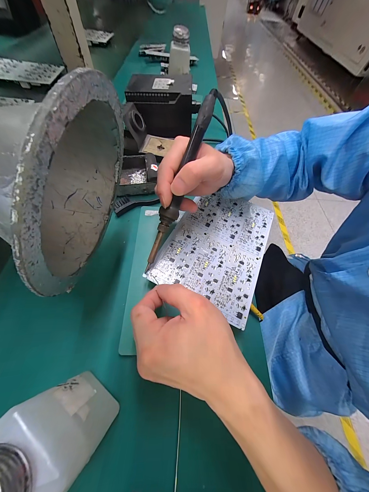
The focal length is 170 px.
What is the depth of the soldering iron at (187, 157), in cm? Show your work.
Edge pixels: (208, 94), (148, 270)
Actual size parallel to the image plane ≈ 20.8 cm
Size in pixels = √((208 − 148)² + (270 − 94)²) = 186 px
Depth = focal length × actual size ÷ size in pixels = 170 × 20.8 ÷ 186 = 19.0 cm
